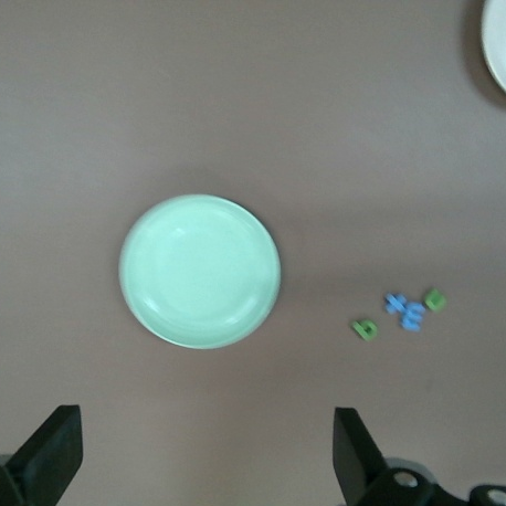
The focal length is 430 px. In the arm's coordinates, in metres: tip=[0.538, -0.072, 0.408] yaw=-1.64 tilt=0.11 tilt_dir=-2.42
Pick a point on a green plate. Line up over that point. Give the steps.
Green plate: at (200, 262)
Where the gripper would land: (203, 266)
Error right in the image ~ -0.003 m
Error up in the image ~ 0.006 m
Image right, in the arm's axes = (cos(yaw), sin(yaw)) = (cos(-1.64), sin(-1.64)) = (-0.069, -0.998)
Image up, in the arm's axes = (-sin(yaw), cos(yaw)) = (0.998, -0.069)
Move = error right * image right + error up * image up = -0.003 * (-0.069, -0.998) + 0.006 * (0.998, -0.069) = (0.006, 0.003) m
Target = tip + move = (0.538, -0.072) + (0.006, 0.003) = (0.544, -0.069) m
Distance to move = sqrt(0.006**2 + 0.003**2) = 0.007 m
Lined up before moving (within 0.02 m)? 0.007 < 0.02, so yes
